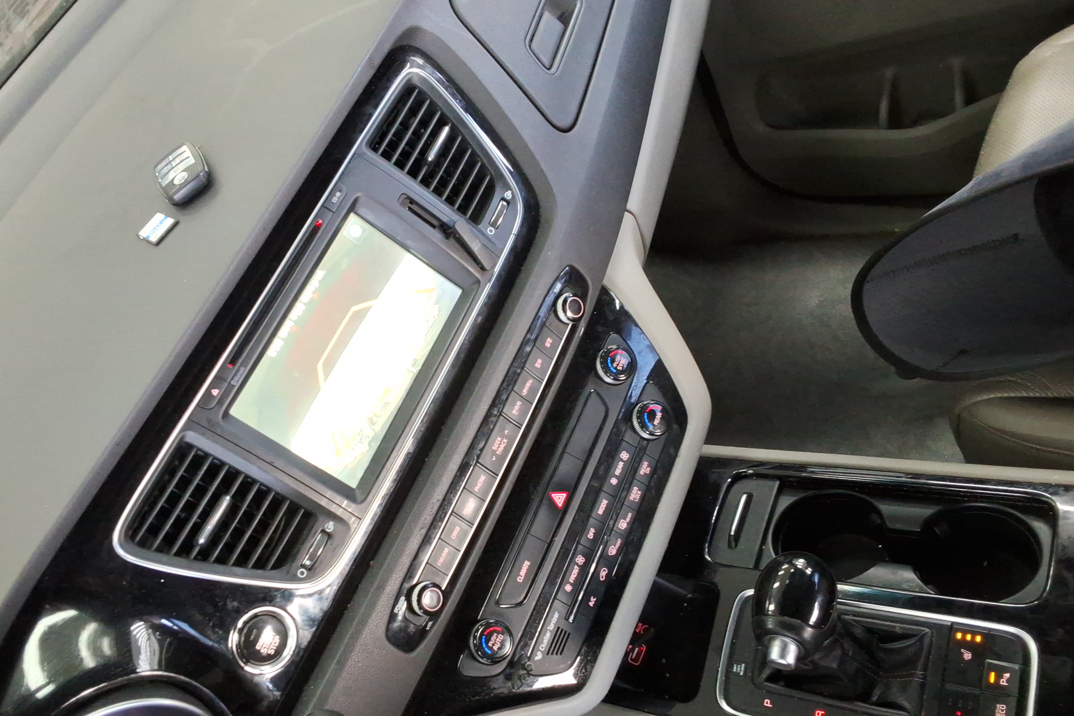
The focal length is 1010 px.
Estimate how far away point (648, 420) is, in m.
0.868
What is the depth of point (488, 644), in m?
0.773
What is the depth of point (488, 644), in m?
0.773
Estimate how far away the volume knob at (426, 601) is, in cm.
73.1
